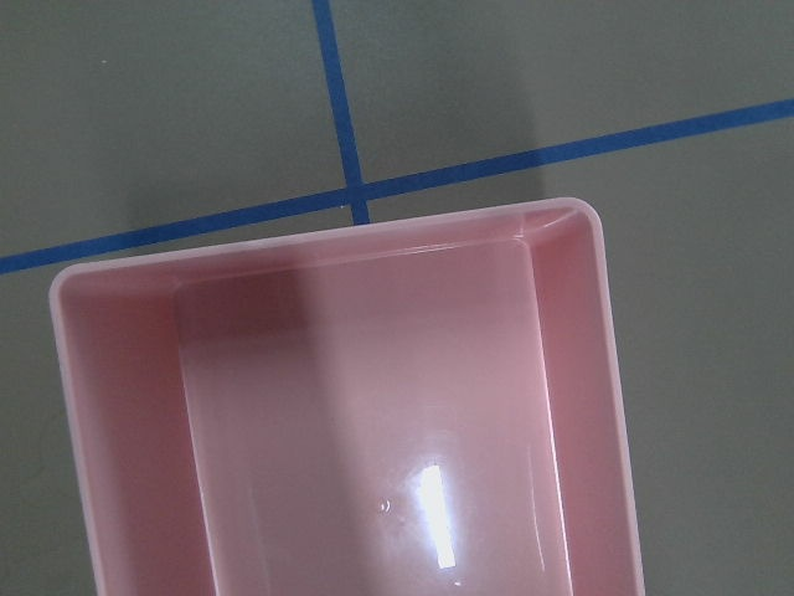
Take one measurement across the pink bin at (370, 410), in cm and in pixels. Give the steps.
Physical span: about 24.4 cm
Edge pixels: (76, 459), (619, 394)
Span in pixels = sqrt((619 - 76)^2 + (459 - 394)^2) = 547 px
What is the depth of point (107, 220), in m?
0.356
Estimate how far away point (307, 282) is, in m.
0.351
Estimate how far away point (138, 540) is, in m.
0.292
